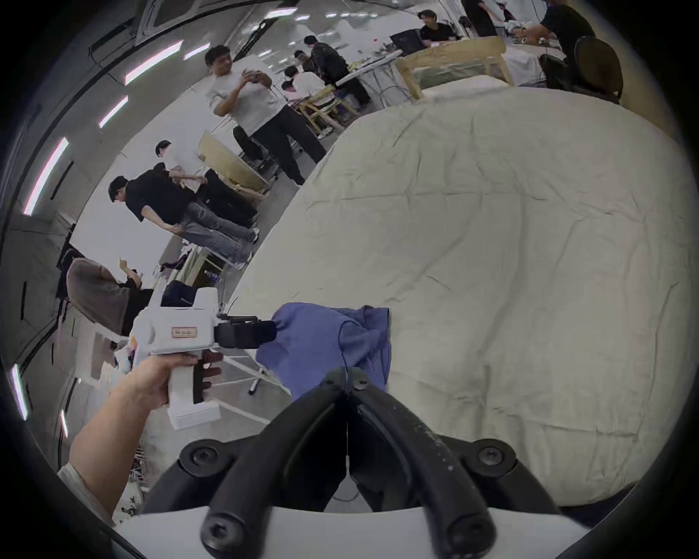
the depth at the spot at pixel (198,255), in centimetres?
217.5

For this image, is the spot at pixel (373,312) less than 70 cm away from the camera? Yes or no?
yes

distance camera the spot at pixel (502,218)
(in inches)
10.6

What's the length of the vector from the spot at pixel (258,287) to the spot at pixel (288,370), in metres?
0.350

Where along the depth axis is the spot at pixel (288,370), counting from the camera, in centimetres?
32.1

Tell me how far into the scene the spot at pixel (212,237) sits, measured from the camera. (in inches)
67.6

